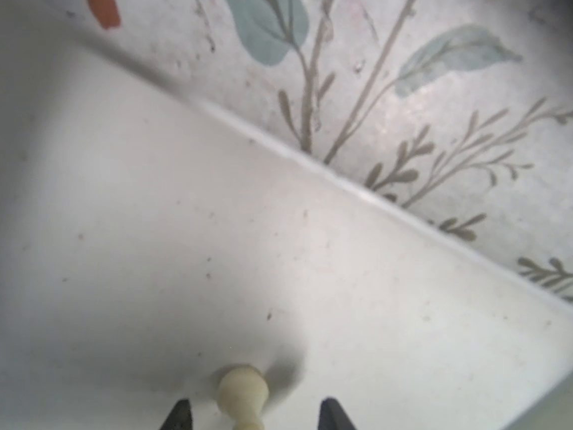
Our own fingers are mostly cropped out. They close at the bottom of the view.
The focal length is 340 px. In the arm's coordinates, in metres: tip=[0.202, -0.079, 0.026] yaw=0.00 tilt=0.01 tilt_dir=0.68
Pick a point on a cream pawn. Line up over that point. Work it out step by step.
Cream pawn: at (241, 417)
Spot straight below the gripper: (251, 421)
Gap right in the image ~ -0.003 m
Gap up in the image ~ 0.003 m
Image right, in the arm's axes = (cos(yaw), sin(yaw)) = (cos(0.00), sin(0.00)) = (1.000, 0.000)
Image up, in the arm's axes = (-sin(yaw), cos(yaw)) = (0.000, 1.000)
Move = gap right * image right + gap up * image up = -0.003 * (1.000, 0.000) + 0.003 * (0.000, 1.000) = (-0.003, 0.003) m
Target = tip + move = (0.202, -0.079) + (-0.003, 0.003) = (0.199, -0.076) m
Distance to move = sqrt((-0.003)**2 + 0.003**2) = 0.004 m
Lined up to begin with (within 0.02 m)? 0.004 < 0.02, so yes
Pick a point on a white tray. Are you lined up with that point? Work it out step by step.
White tray: at (34, 237)
Spot straight below the gripper: (251, 421)
Gap right in the image ~ -0.054 m
Gap up in the image ~ 0.048 m
Image right, in the arm's axes = (cos(yaw), sin(yaw)) = (cos(0.00), sin(0.00)) = (1.000, 0.000)
Image up, in the arm's axes = (-sin(yaw), cos(yaw)) = (0.000, 1.000)
Move = gap right * image right + gap up * image up = -0.054 * (1.000, 0.000) + 0.048 * (0.000, 1.000) = (-0.054, 0.048) m
Target = tip + move = (0.202, -0.079) + (-0.054, 0.048) = (0.148, -0.031) m
Distance to move = sqrt((-0.054)**2 + 0.048**2) = 0.072 m
Lined up (within 0.02 m)? 0.072 >= 0.02, so no
